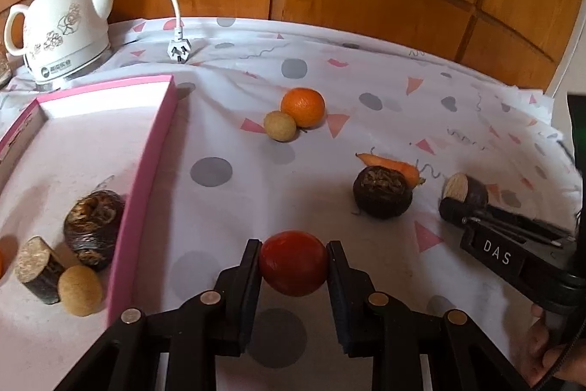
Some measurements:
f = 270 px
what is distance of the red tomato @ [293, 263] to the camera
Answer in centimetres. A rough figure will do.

Around 10 centimetres.

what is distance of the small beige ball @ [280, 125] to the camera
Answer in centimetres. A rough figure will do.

Around 21 centimetres.

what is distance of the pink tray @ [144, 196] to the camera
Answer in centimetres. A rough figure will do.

Around 15 centimetres.

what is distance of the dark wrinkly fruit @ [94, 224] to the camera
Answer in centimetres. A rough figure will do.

Around 11 centimetres.

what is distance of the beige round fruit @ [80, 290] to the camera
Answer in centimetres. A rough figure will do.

Around 9 centimetres.

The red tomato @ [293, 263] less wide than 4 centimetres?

Yes.

